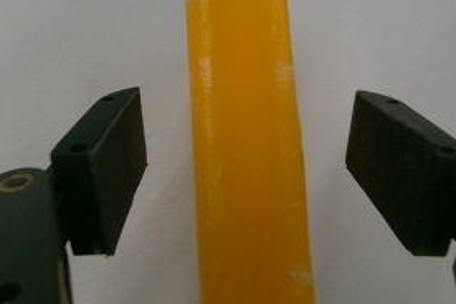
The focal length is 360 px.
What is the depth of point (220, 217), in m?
0.091
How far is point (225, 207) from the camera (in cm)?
9.2
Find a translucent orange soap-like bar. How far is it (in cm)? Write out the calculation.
Location: (255, 271)
Edges: (195, 156), (300, 149)
Span in pixels = sqrt((300 - 195)^2 + (156 - 149)^2) = 105 px
True span ≈ 2.8 cm
Distance = focal length * true span / span in pixels = 360 * 2.8 / 105 = 9.6 cm
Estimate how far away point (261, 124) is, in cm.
9.4
